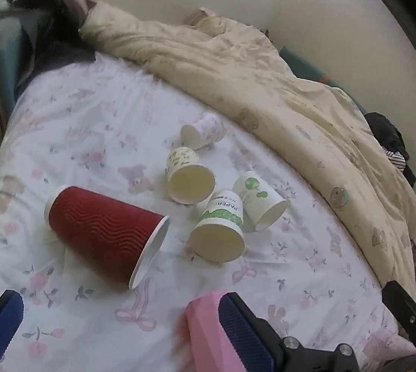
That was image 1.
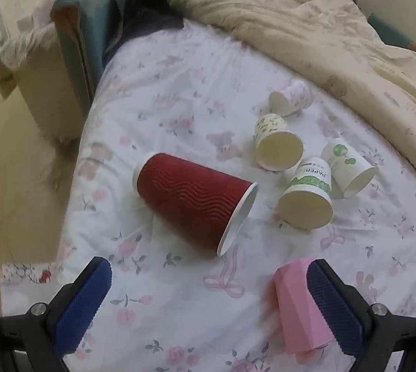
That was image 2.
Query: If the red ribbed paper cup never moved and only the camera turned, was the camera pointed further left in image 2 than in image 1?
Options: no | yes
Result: yes
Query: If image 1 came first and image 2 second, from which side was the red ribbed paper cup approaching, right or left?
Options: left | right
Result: left
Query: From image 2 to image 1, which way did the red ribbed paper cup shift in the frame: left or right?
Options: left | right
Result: left
